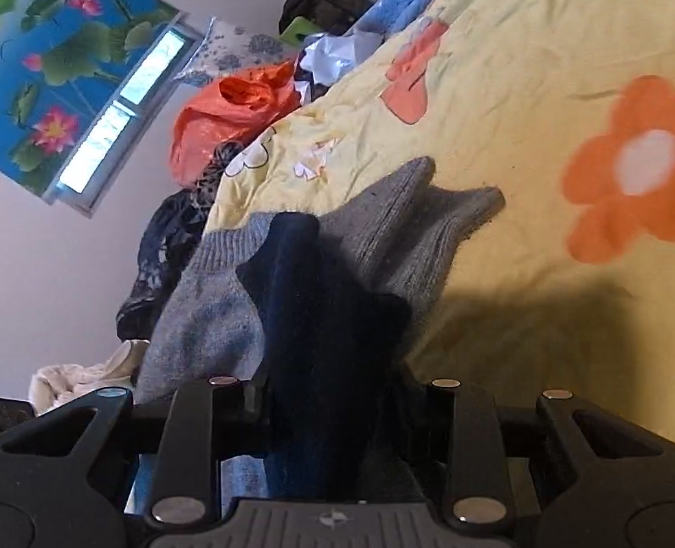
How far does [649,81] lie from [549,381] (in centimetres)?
14.4

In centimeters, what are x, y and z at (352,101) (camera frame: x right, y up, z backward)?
(1.8, 20.1, -57.4)

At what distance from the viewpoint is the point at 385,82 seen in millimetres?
524

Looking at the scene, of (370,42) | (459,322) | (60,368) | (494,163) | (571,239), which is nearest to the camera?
(571,239)

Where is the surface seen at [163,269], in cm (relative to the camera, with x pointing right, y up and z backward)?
(-36.0, 0.6, -101.7)

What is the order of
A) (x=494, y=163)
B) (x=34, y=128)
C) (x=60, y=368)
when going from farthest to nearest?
(x=34, y=128)
(x=60, y=368)
(x=494, y=163)

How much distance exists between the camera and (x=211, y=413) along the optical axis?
82 mm

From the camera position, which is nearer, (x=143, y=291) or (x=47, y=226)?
(x=143, y=291)

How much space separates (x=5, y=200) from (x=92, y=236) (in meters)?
0.442

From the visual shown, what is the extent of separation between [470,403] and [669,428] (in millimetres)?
86

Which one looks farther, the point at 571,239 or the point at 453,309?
the point at 453,309

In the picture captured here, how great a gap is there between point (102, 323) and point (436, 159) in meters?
2.059

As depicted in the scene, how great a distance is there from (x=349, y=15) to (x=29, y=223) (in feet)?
5.770

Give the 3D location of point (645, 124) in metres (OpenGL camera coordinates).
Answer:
(0.134, 0.062, -0.186)

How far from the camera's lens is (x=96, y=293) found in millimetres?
2064

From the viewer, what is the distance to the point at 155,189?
87.49 inches

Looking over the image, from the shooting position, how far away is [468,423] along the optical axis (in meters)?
0.080

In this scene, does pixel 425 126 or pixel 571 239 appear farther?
pixel 425 126

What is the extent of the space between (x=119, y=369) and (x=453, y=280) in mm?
771

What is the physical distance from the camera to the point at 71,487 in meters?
0.057

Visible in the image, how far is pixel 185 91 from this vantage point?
229.4cm

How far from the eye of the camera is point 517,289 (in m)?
0.216

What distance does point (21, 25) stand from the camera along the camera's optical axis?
1933 mm
